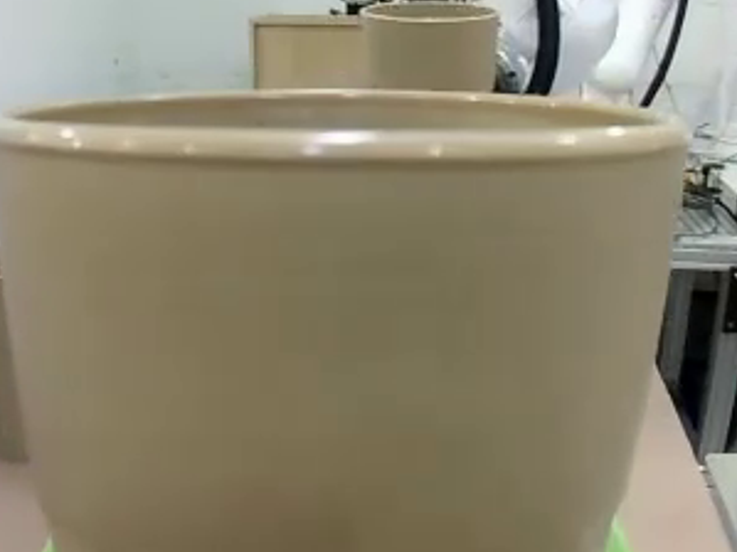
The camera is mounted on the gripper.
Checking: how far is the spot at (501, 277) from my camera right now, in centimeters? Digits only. 6.8
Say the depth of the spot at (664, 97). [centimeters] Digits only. 280.2
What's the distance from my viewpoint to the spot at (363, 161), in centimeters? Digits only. 6.2
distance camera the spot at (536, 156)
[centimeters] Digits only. 6.6
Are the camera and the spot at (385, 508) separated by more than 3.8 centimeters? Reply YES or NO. YES.
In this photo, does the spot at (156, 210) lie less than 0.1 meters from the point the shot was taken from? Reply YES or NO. YES.
